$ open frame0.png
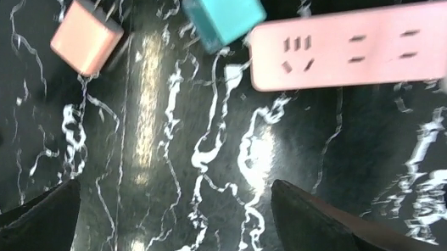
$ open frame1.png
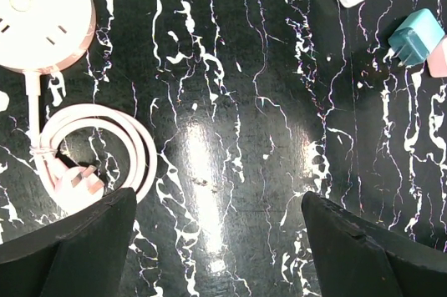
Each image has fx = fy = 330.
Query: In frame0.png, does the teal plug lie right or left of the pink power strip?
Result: left
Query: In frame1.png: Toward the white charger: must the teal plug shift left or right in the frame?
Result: left
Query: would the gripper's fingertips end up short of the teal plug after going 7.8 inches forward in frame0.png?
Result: Nope.
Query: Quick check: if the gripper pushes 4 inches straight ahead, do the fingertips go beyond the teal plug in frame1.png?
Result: Nope.
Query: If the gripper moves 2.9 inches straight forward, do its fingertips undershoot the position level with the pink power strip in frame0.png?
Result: Yep.
